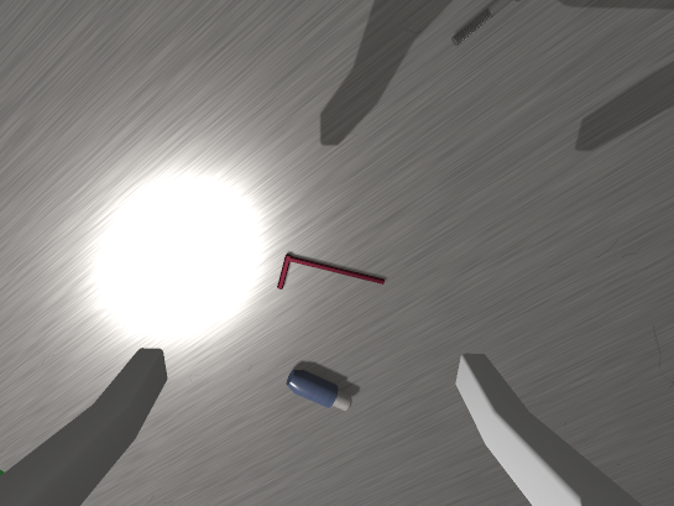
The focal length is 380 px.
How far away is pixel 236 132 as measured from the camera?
20.0cm

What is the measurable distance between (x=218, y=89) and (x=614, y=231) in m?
0.239

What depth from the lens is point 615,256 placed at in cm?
24.1

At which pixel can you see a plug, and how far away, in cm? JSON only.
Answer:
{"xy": [318, 390], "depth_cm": 25.6}

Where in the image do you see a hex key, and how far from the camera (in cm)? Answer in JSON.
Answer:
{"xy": [322, 266], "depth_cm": 23.1}

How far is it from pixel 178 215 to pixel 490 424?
187mm

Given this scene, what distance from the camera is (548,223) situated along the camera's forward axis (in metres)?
0.230

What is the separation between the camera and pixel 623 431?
0.302 metres

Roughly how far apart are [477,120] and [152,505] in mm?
389

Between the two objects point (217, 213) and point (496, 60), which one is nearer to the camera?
point (496, 60)

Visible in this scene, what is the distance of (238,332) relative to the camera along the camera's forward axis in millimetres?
252

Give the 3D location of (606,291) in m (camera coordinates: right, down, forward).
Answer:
(0.169, 0.024, 0.251)

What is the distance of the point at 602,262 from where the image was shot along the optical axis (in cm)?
24.3

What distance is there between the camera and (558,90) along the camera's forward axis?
0.659ft

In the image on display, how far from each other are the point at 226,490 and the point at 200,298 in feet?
0.611

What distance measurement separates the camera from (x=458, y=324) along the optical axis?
25.7 centimetres

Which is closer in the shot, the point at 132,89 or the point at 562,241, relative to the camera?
the point at 132,89

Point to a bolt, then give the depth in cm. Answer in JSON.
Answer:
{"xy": [495, 8], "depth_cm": 17.8}

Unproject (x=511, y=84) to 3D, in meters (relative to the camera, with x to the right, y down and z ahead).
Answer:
(0.088, -0.086, 0.198)
